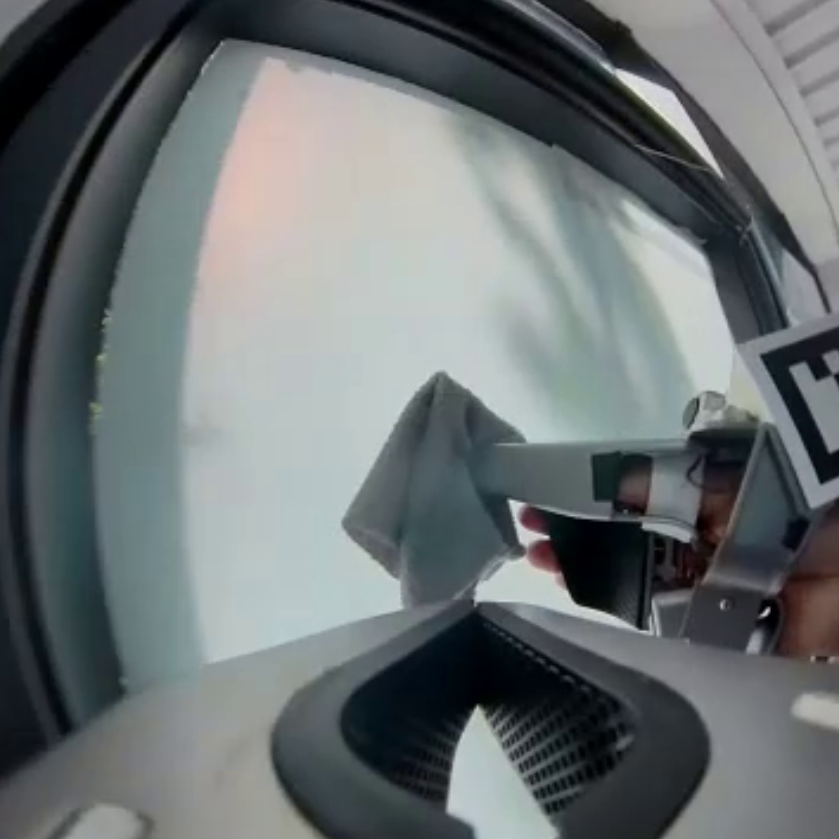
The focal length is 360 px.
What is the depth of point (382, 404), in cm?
20.8
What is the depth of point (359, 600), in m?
0.178
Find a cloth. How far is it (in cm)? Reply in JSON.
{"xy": [420, 515], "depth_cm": 14.1}
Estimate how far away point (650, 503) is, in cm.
11.5
